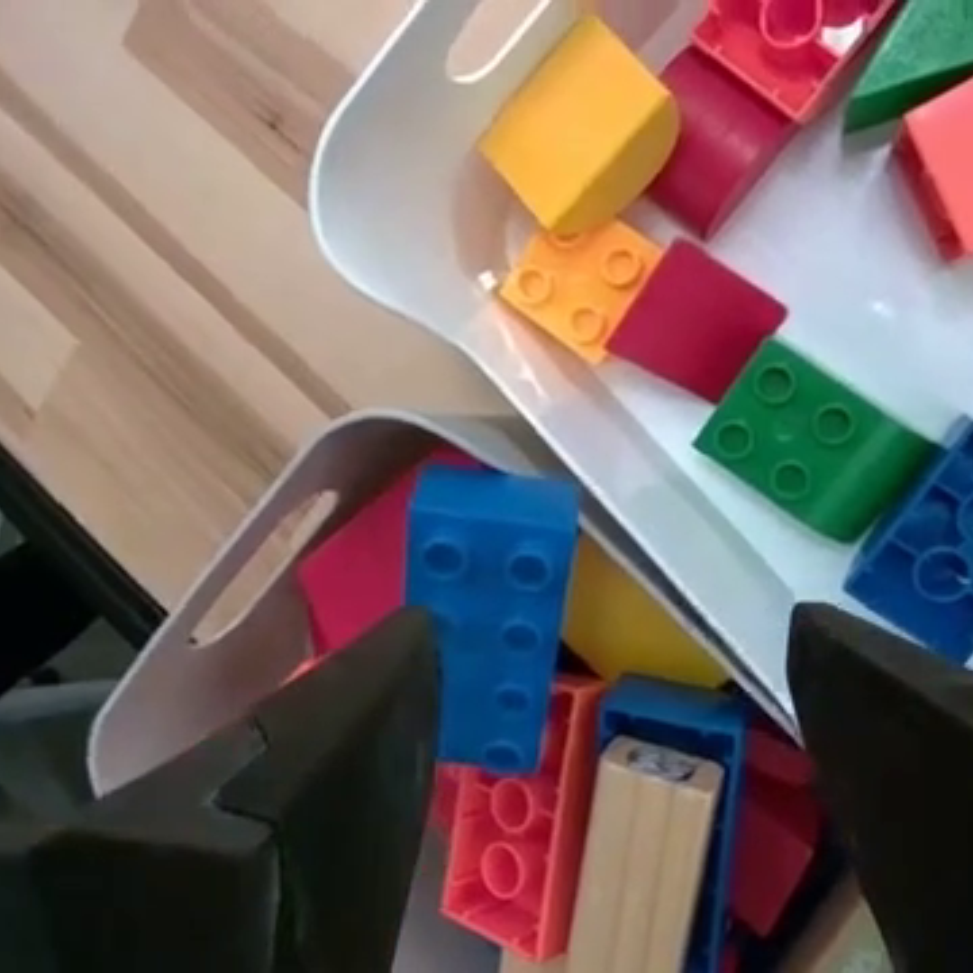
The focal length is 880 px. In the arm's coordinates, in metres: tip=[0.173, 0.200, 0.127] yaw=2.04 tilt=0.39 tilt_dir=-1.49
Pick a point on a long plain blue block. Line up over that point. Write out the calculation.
Long plain blue block: pixel (682, 717)
Spot straight below the gripper: (764, 477)
Gap right in the image ≈ -0.011 m
Gap up in the image ≈ -0.050 m
Image right, in the arm's axes = (cos(yaw), sin(yaw)) = (cos(2.04), sin(2.04)) = (-0.452, 0.892)
Image up, in the arm's axes = (-sin(yaw), cos(yaw)) = (-0.892, -0.452)
Move = gap right * image right + gap up * image up = -0.011 * (-0.452, 0.892) + (-0.050) * (-0.892, -0.452) = (0.050, 0.013) m
New position = tip + move = (0.173, 0.200) + (0.050, 0.013) = (0.223, 0.213) m
Distance to move = sqrt(0.050^2 + 0.013^2) = 0.052 m
Lined up before moving (within 0.02 m)? 0.052 >= 0.02, so no
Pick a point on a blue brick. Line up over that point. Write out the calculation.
Blue brick: pixel (963, 544)
Spot straight below the gripper: (764, 477)
Gap right in the image ≈ 0.045 m
Gap up in the image ≈ -0.013 m
Image right, in the arm's axes = (cos(yaw), sin(yaw)) = (cos(2.04), sin(2.04)) = (-0.452, 0.892)
Image up, in the arm's axes = (-sin(yaw), cos(yaw)) = (-0.892, -0.452)
Move = gap right * image right + gap up * image up = 0.045 * (-0.452, 0.892) + (-0.013) * (-0.892, -0.452) = (-0.009, 0.046) m
New position = tip + move = (0.173, 0.200) + (-0.009, 0.046) = (0.164, 0.246) m
Distance to move = sqrt((-0.009)^2 + 0.046^2) = 0.047 m
Lined up before moving (within 0.02 m)? 0.047 >= 0.02, so no
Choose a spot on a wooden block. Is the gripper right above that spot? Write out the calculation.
Wooden block: pixel (658, 785)
Spot straight below the gripper: (764, 477)
Gap right in the image ≈ -0.012 m
Gap up in the image ≈ -0.060 m
Image right, in the arm's axes = (cos(yaw), sin(yaw)) = (cos(2.04), sin(2.04)) = (-0.452, 0.892)
Image up, in the arm's axes = (-sin(yaw), cos(yaw)) = (-0.892, -0.452)
Move = gap right * image right + gap up * image up = -0.012 * (-0.452, 0.892) + (-0.060) * (-0.892, -0.452) = (0.059, 0.016) m
New position = tip + move = (0.173, 0.200) + (0.059, 0.016) = (0.232, 0.216) m
Distance to move = sqrt(0.059^2 + 0.016^2) = 0.061 m
Lined up (within 0.02 m)? 0.061 >= 0.02, so no
